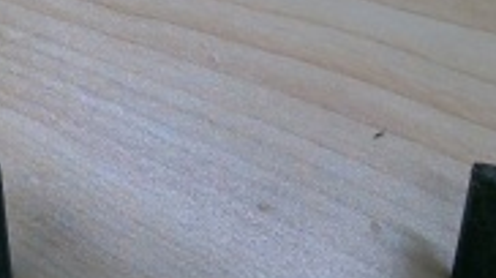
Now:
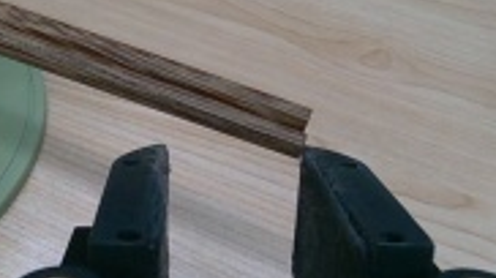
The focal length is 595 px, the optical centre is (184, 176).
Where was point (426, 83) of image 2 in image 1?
out of view
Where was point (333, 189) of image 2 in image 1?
on the gripper
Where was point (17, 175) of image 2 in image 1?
out of view
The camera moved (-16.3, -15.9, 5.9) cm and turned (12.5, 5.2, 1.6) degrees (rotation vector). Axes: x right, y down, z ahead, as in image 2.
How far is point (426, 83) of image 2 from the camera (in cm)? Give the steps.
In image 1: out of view, so can't triangulate
Depth by eye ~ 23.1 cm
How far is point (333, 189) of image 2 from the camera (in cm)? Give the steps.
In image 1: it moves with the camera, so can't triangulate
Depth by eye ~ 8.8 cm
